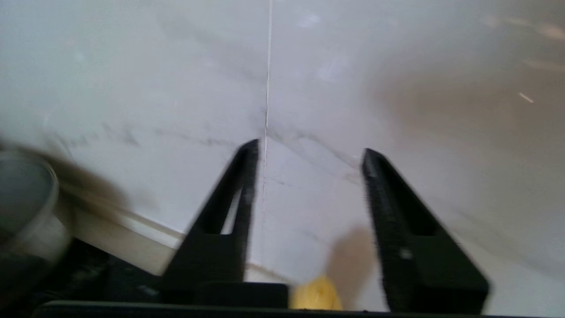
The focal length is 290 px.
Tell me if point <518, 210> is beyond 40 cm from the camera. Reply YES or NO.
NO
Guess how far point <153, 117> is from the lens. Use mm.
Around 333 mm
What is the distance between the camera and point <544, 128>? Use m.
Around 0.203 m
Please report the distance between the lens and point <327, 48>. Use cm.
Around 22.1 cm
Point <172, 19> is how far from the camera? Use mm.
Around 256 mm
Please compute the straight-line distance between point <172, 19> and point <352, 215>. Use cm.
Around 27.1 cm
